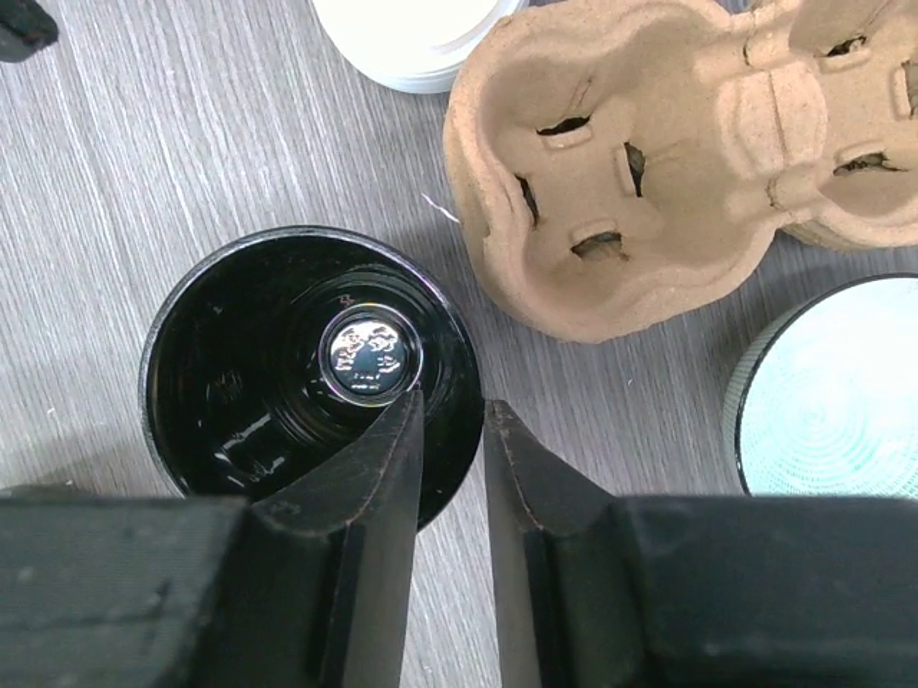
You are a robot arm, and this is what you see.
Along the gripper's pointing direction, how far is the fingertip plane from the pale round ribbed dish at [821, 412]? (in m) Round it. 0.05 metres
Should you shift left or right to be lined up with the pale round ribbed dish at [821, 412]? right
